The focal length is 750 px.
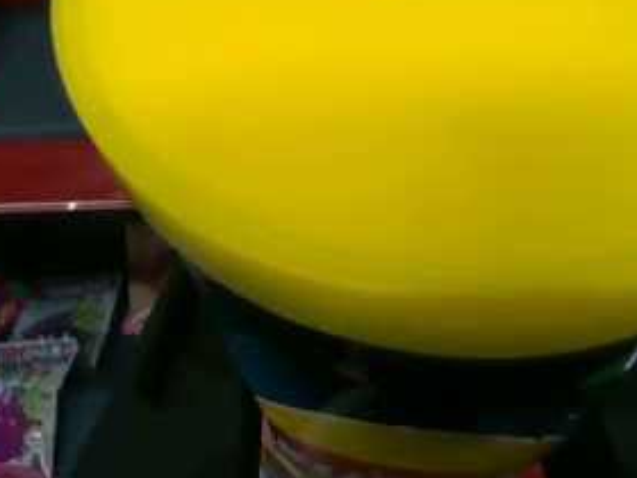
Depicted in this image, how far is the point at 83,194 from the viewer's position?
0.421m

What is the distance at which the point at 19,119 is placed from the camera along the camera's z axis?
427 millimetres

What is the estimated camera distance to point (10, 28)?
0.506m

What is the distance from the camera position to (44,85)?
17.80 inches

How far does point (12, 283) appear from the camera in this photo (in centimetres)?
86.9

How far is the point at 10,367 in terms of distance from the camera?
0.759 m
